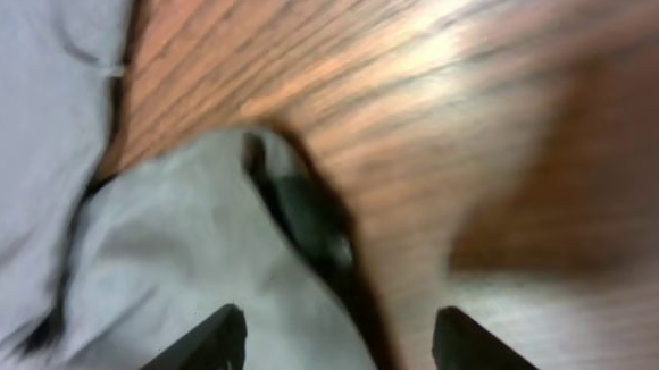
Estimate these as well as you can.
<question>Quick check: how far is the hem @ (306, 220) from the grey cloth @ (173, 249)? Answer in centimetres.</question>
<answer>Approx. 6.5 cm.</answer>
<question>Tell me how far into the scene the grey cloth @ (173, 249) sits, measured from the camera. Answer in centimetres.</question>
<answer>Approx. 15.0 cm.</answer>
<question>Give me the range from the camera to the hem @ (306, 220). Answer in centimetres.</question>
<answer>Approx. 12.0 cm.</answer>
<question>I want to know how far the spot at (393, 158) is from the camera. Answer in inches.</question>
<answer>Approx. 4.2 in.</answer>
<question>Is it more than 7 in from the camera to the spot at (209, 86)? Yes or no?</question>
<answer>No.</answer>
